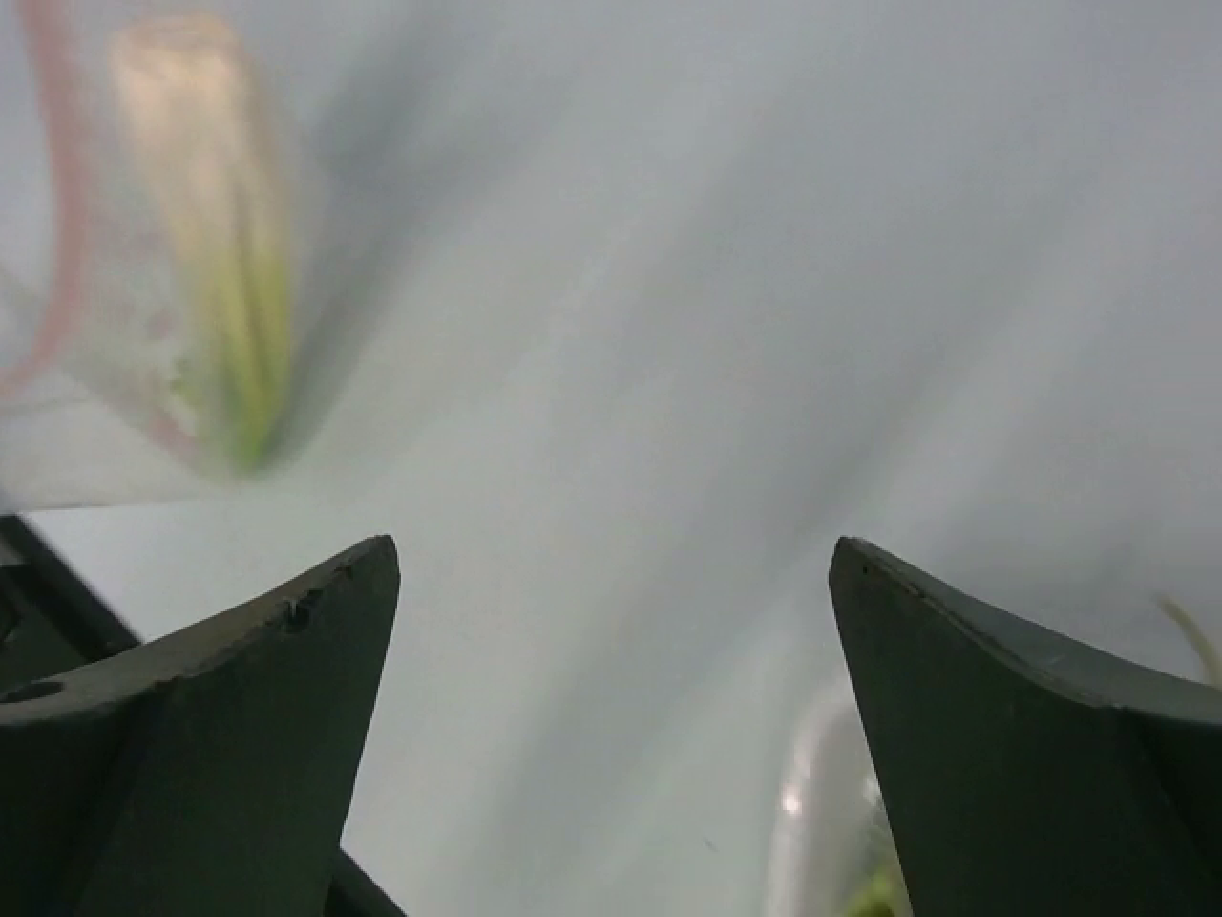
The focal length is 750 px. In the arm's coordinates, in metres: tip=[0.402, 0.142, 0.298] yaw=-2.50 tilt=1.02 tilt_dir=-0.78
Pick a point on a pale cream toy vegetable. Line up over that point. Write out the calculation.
Pale cream toy vegetable: pixel (188, 90)
Where the gripper would land: (735, 547)
Gap right in the picture ≈ -0.279 m
Gap up in the picture ≈ 0.247 m
Picture right, in the arm's axes = (cos(yaw), sin(yaw)) = (cos(-2.50), sin(-2.50)) = (-0.801, -0.598)
Picture up, in the arm's axes = (-sin(yaw), cos(yaw)) = (0.598, -0.801)
Move = gap right × picture right + gap up × picture up = -0.279 × (-0.801, -0.598) + 0.247 × (0.598, -0.801) = (0.371, -0.031) m
New position = tip + move = (0.402, 0.142) + (0.371, -0.031) = (0.773, 0.111) m
Length of the move = √(0.371² + (-0.031)²) = 0.372 m
Lined up before the move (within 0.02 m)? 0.372 ≥ 0.02, so no
